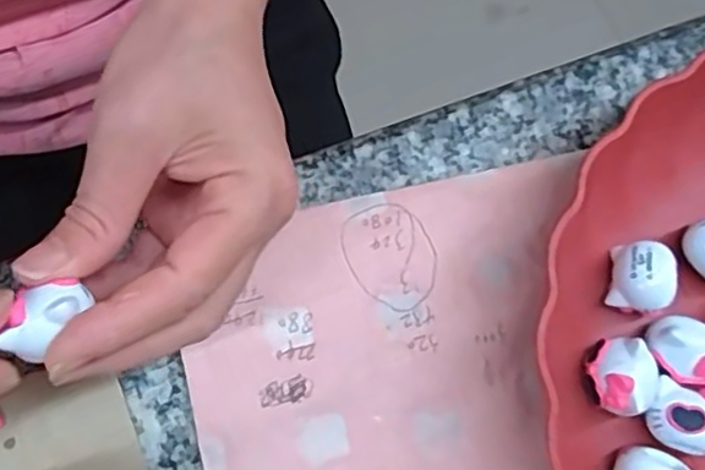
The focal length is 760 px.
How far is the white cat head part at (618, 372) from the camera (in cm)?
26.7
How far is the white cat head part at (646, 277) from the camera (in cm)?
27.7
